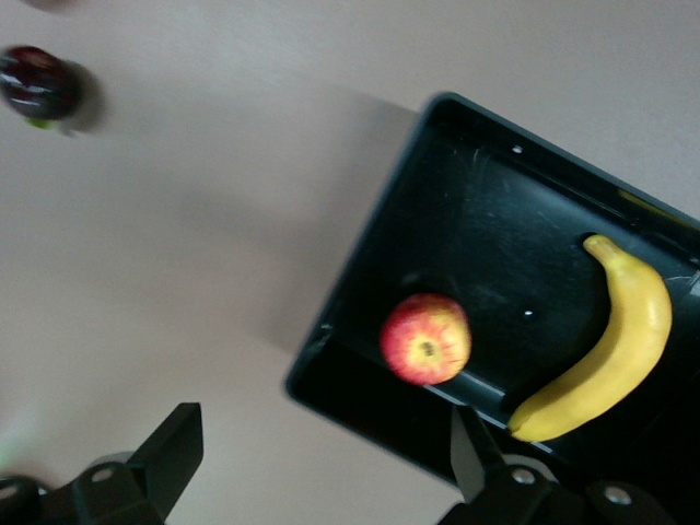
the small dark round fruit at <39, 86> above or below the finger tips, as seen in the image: Above.
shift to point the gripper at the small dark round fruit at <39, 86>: Left by 24.7 centimetres; up by 19.4 centimetres.
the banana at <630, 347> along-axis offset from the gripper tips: 16.0 centimetres.
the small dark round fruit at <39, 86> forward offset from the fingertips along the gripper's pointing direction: 19.8 centimetres.
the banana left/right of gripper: Right.
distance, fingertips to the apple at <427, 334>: 17.7 centimetres.
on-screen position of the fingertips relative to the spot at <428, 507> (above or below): Above.
